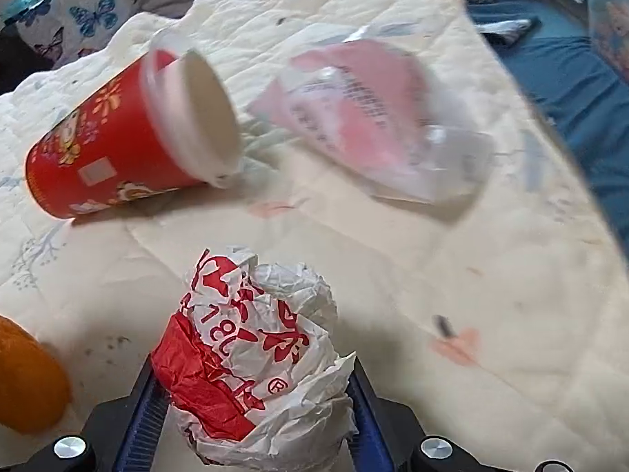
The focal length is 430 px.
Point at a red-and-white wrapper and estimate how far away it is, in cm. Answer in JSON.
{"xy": [250, 368], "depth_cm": 8.7}
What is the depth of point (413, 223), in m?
0.178
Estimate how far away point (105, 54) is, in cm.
49.6
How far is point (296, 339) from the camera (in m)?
0.089
